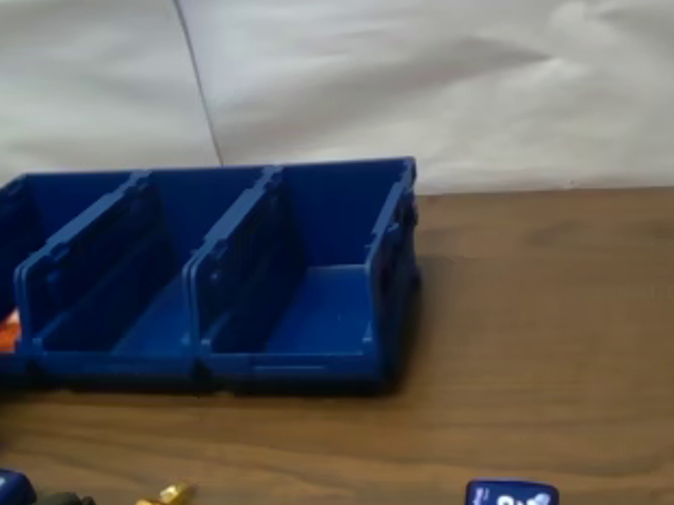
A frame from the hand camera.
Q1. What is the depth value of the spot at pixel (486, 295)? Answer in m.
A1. roughly 0.466 metres

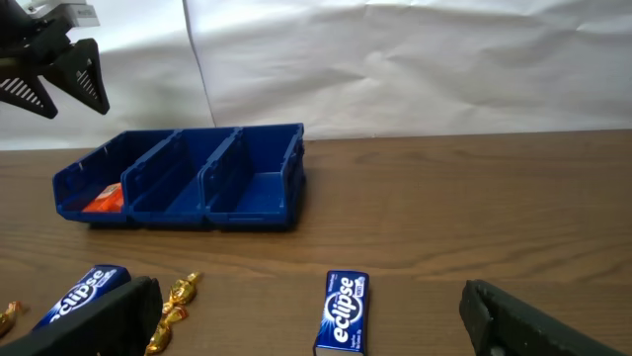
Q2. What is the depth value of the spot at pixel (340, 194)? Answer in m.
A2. roughly 0.457 metres

